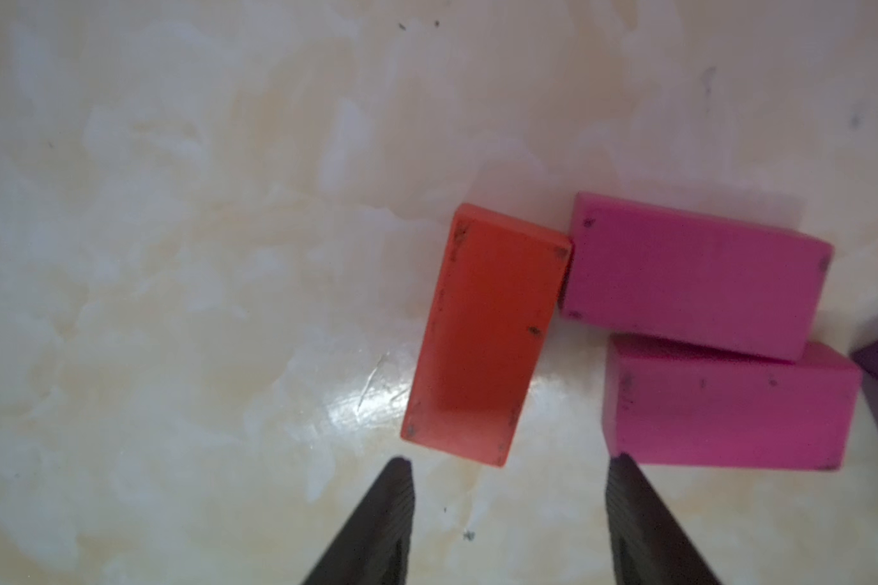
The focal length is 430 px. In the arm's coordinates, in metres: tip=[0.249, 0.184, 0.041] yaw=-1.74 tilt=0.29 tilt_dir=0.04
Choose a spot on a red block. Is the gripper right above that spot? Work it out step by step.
Red block: pixel (486, 337)
Where the gripper would land: (508, 437)
Gap right in the image ≈ -0.006 m
Gap up in the image ≈ 0.025 m
Image right, in the arm's axes = (cos(yaw), sin(yaw)) = (cos(-1.74), sin(-1.74)) = (-0.168, -0.986)
Image up, in the arm's axes = (-sin(yaw), cos(yaw)) = (0.986, -0.168)
Move = gap right × image right + gap up × image up = -0.006 × (-0.168, -0.986) + 0.025 × (0.986, -0.168) = (0.026, 0.002) m
Goal = tip + move = (0.249, 0.184) + (0.026, 0.002) = (0.275, 0.186) m
Length of the move = √(0.026² + 0.002²) = 0.026 m
Lined up (within 0.02 m)? 0.026 ≥ 0.02, so no
